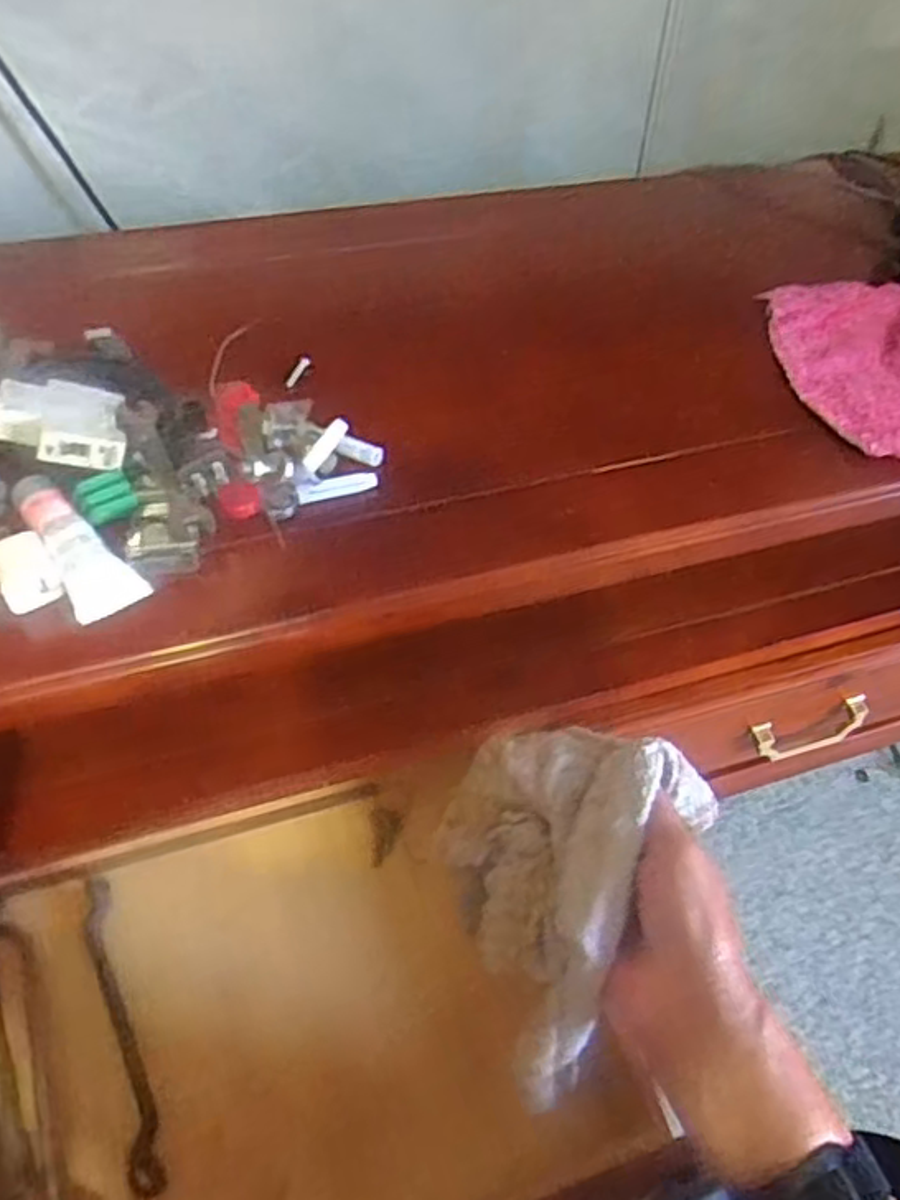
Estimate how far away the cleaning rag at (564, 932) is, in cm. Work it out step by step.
Edges: (695, 766), (523, 1087)
True size ≈ 18.5 cm
Size in the image = sqrt((695 - 523)^2 + (1087 - 766)^2) = 364 px
Focal length ≈ 930 px
Distance from the camera = focal length * true size / size in the image = 930 * 18.5 / 364 = 47.3 cm
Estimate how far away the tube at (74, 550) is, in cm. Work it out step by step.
Edges: (33, 475), (110, 617)
True size ≈ 8.7 cm
Size in the image = sqrt((110 - 33)^2 + (617 - 475)^2) = 162 px
Distance from the camera = focal length * true size / size in the image = 930 * 8.7 / 162 = 49.9 cm
